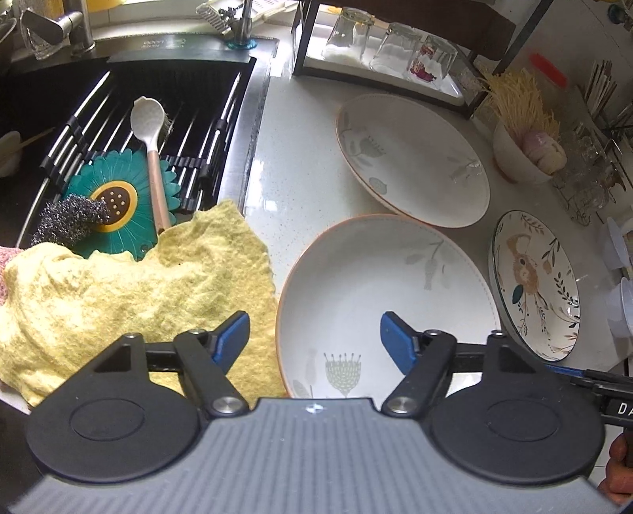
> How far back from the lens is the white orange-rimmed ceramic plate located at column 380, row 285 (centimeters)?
Somewhere near 23.5 cm.
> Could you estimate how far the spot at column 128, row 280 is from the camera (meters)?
Estimated at 0.185 m.
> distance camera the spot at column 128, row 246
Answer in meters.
Roughly 0.276 m.
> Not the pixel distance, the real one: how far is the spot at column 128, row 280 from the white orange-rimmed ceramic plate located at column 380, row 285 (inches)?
Roughly 7.7 in in a straight line.
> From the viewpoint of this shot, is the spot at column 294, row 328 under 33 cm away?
Yep
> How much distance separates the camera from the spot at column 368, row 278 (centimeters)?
Approximately 23.1 cm.
